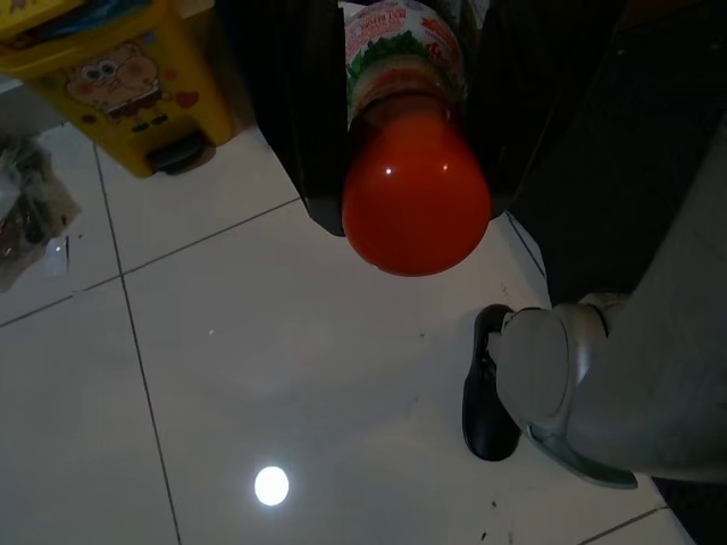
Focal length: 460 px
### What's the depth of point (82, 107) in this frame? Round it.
Approx. 55 cm

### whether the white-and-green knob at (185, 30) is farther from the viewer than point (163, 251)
Not found

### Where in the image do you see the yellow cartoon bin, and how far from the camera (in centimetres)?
(126, 81), 54 cm

